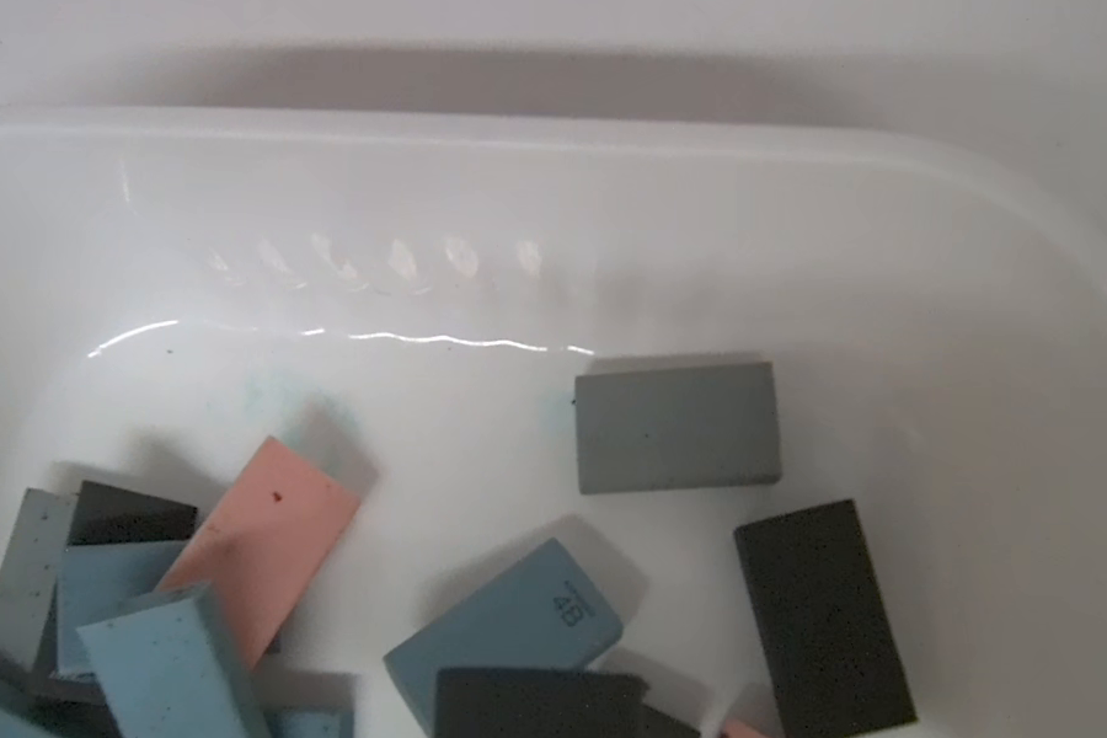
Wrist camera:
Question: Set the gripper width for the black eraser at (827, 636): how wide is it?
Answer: Best guess: 27 mm.

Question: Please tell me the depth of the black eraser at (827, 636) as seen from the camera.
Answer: 175 mm or so.

